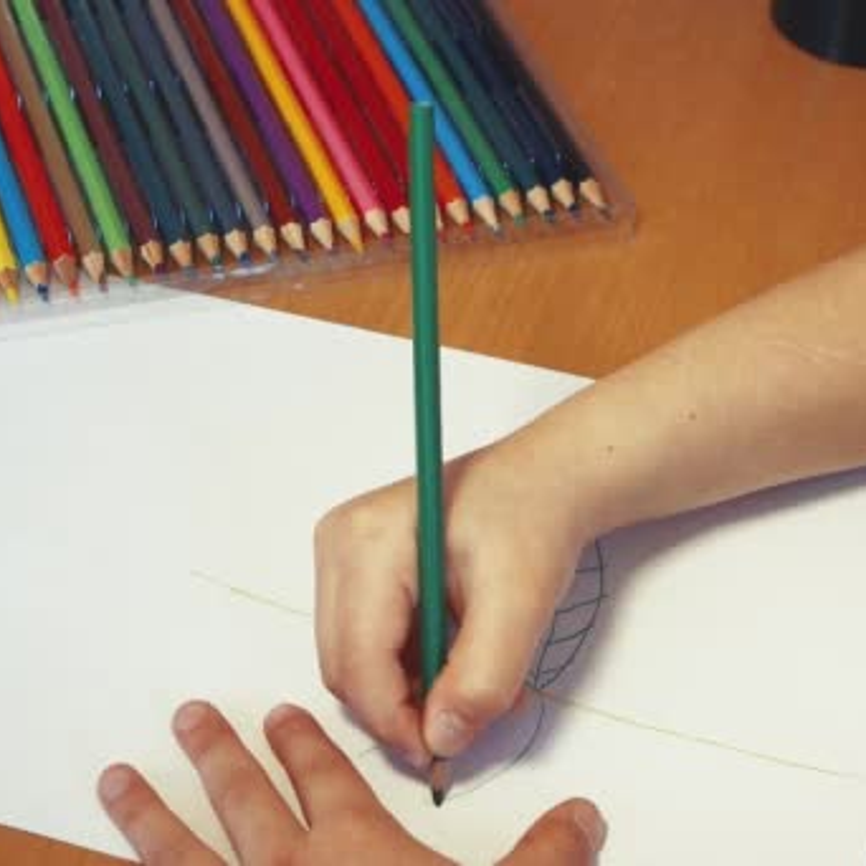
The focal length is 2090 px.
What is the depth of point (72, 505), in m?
0.60
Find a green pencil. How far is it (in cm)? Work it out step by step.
Position in the image: (426, 426)
Edges: (421, 102), (436, 801)
Apparent size = sqrt((436 - 421)^2 + (801 - 102)^2) = 699 px
Real size ≈ 16.5 cm
Distance from the camera = focal length * real size / apparent size = 2090 * 16.5 / 699 = 49.3 cm
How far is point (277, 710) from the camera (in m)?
0.55
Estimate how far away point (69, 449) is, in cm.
61.7
